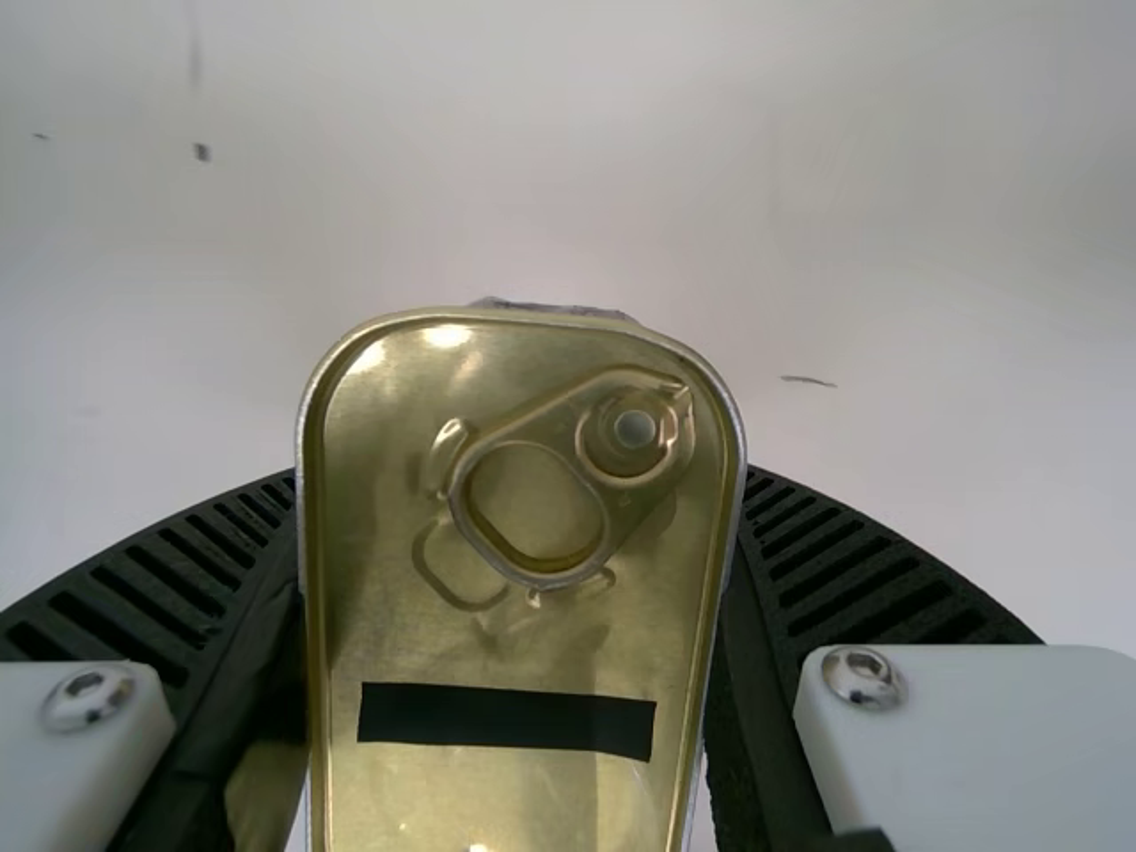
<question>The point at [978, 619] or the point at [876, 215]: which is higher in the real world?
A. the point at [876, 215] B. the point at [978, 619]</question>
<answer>B</answer>
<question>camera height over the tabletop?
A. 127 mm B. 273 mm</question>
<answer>B</answer>
